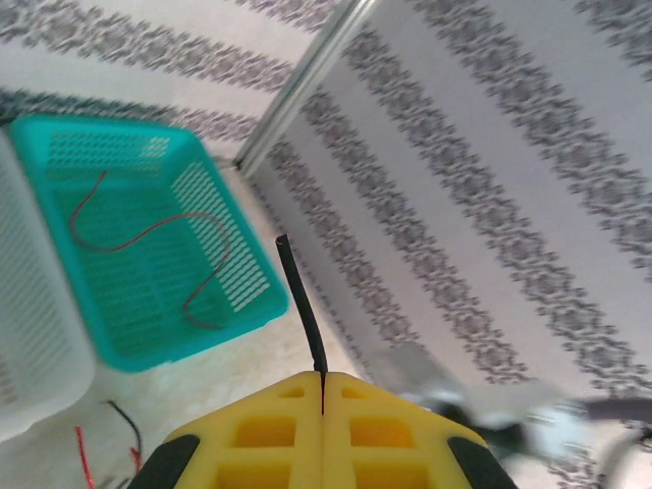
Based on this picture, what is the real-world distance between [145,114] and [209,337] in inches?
15.85

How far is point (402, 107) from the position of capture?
660mm

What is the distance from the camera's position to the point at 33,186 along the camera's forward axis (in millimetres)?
441

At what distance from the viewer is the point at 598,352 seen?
54.3cm

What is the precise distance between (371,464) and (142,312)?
1.790 feet

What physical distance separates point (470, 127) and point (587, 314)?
1.018ft

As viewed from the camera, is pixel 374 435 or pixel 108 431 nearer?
pixel 374 435

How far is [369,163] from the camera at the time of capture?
0.72 metres

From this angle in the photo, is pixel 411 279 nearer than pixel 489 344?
No

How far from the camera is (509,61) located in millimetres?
549

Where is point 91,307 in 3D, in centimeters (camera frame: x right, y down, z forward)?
(-23.3, 6.0, 40.6)

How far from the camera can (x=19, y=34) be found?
452 millimetres

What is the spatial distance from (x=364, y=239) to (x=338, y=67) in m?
0.32

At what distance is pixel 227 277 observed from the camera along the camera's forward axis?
0.63 metres

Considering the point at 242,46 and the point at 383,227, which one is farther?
the point at 383,227

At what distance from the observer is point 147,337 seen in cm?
52.6

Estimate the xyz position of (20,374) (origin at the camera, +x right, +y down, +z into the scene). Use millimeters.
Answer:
(-315, 134, 418)

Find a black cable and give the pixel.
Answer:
[303,311]
